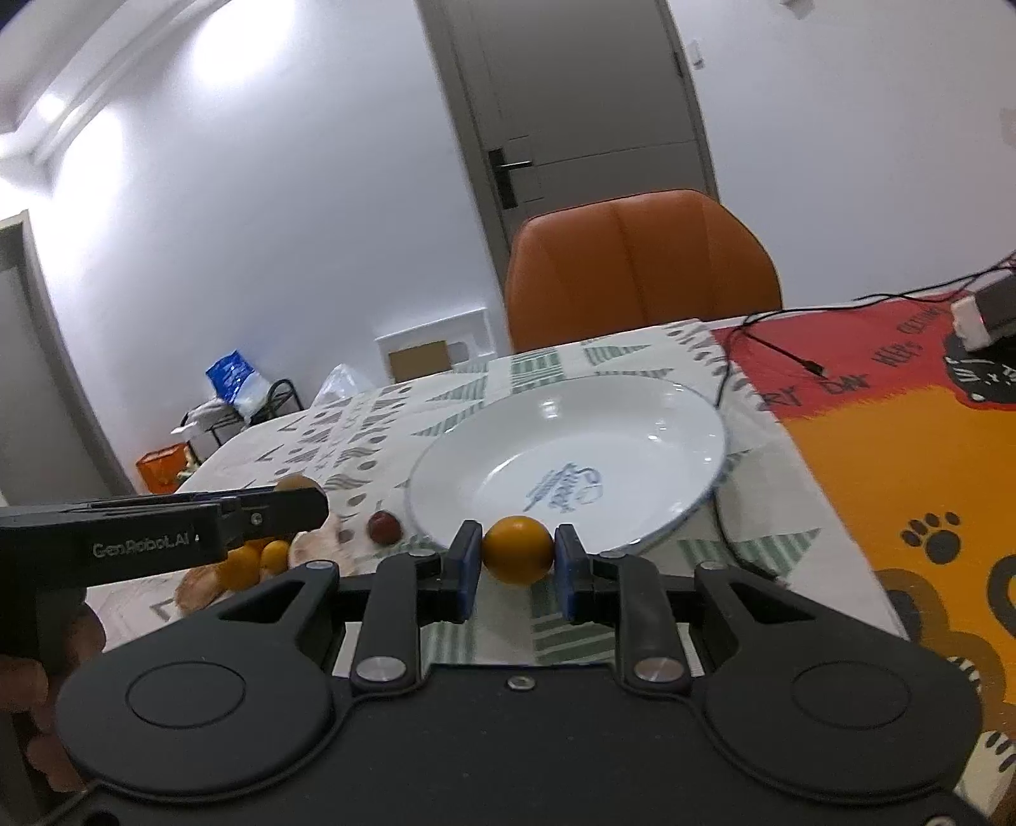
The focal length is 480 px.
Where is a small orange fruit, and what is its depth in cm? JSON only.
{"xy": [516, 543], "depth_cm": 13.1}
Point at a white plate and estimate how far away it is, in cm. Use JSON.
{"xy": [619, 457], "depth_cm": 32.7}
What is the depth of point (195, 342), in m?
1.859
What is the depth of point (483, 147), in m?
1.499
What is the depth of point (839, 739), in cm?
3.6
